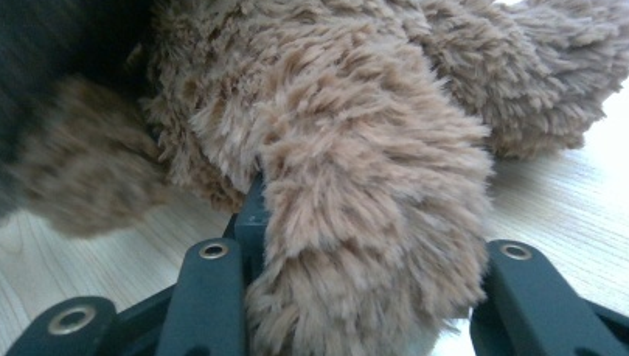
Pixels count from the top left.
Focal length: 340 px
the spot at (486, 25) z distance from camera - 0.138 meters.
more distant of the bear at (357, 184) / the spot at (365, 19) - The spot at (365, 19).
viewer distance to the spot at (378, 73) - 0.081 meters.
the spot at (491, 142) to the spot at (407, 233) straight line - 0.114 meters.
